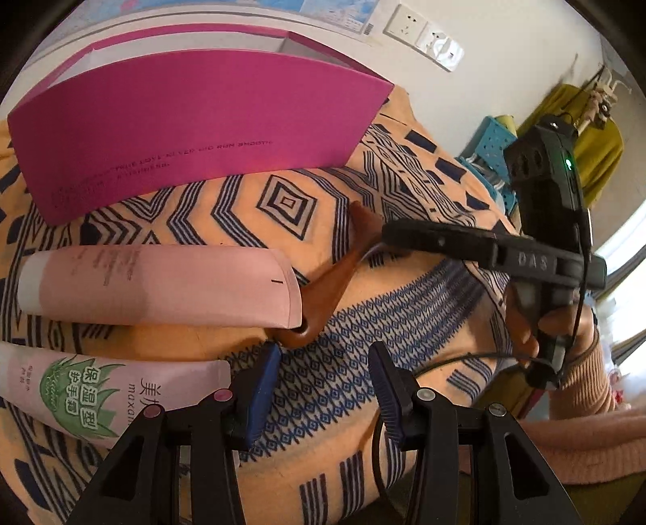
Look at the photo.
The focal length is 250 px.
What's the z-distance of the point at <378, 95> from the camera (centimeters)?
16.5 centimeters or so.

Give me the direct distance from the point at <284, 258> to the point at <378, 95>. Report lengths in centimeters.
Roughly 16.3 centimeters.

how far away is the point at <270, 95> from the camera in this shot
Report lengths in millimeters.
The camera is 128 millimeters from the point at <270, 95>.

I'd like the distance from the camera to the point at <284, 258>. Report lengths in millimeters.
It's about 151 millimeters away.

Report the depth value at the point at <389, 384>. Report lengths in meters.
Maybe 0.083 meters.

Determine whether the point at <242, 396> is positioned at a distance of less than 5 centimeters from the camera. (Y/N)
N

